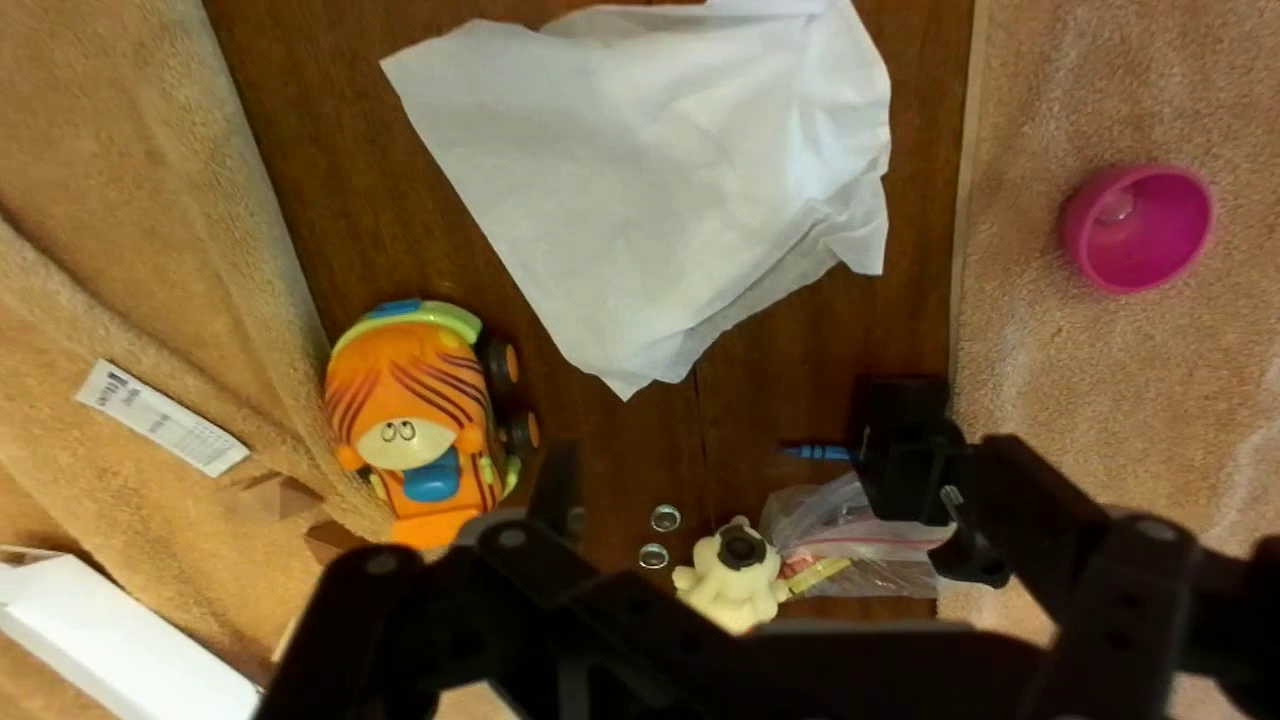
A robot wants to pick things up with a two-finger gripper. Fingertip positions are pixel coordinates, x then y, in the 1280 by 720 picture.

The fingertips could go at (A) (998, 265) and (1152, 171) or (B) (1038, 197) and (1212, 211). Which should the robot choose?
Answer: B

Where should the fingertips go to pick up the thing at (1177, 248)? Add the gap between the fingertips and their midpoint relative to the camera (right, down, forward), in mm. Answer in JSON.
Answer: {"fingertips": [[1061, 285], [1181, 141]], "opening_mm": 81, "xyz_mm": [230, -73, 358]}

